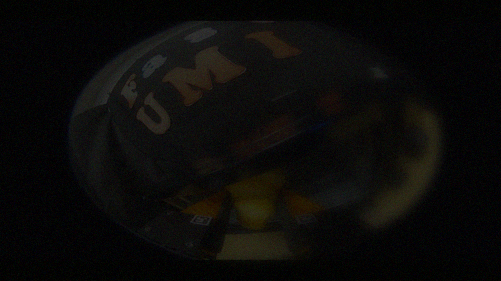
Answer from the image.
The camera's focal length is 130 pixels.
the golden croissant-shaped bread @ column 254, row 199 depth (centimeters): 11
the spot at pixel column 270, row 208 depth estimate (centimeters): 10
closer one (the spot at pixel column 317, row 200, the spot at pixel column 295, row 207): spot at pixel column 295, row 207
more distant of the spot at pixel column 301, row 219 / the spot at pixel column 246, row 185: spot at pixel column 246, row 185
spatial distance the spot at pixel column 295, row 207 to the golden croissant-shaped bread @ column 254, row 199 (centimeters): 4
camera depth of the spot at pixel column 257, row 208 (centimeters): 10
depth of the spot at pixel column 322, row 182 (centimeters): 17
